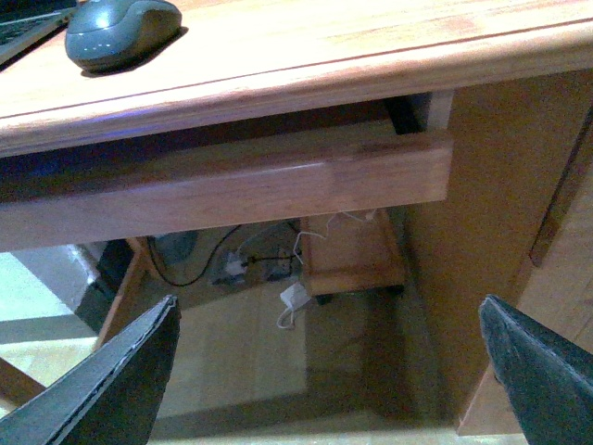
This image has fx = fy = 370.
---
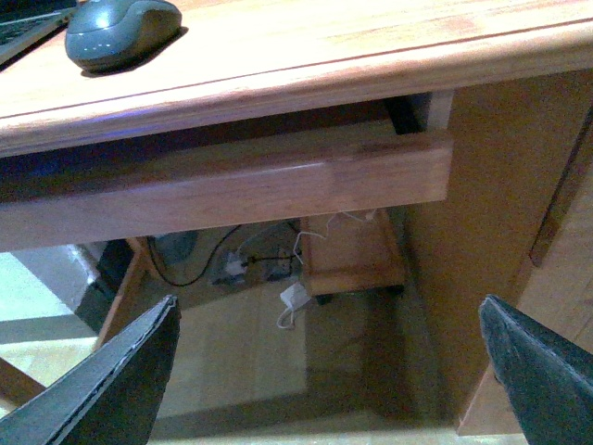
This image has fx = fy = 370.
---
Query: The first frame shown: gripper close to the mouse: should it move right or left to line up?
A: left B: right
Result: A
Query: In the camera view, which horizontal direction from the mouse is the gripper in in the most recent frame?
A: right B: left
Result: A
